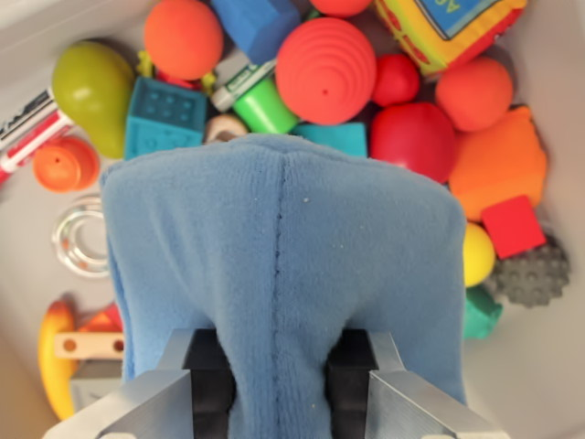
Question: What's the red soft block at (510, 221)'s width?
Answer: About 4.3 centimeters

Question: How far is the yellow ball at (478, 247) from me, looking through this camera?
Answer: About 41.7 centimeters

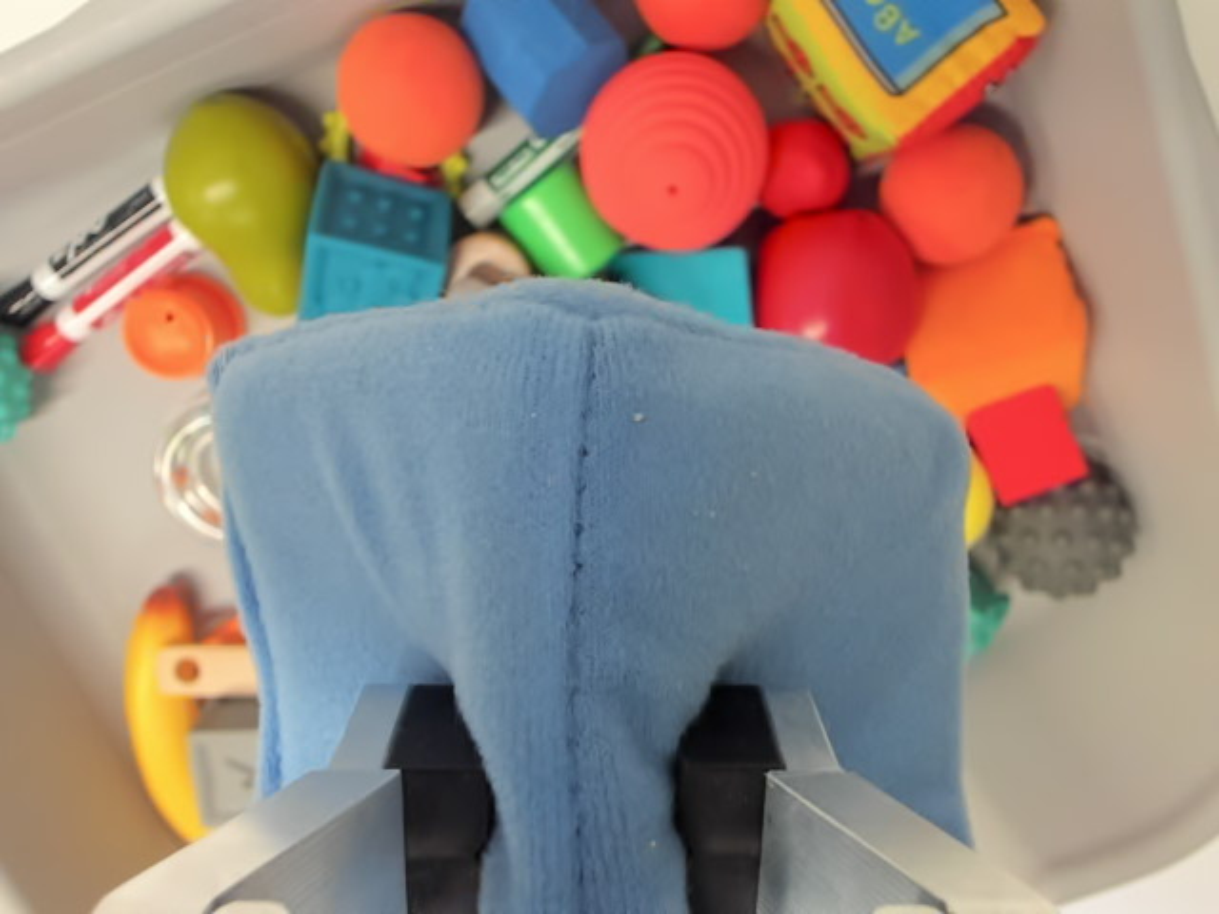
Question: What's the green cylinder at (564, 237)'s width?
Answer: About 4.8 centimeters

Question: How far is the red soft block at (1021, 437) from me, looking through this camera?
Answer: About 46.3 centimeters

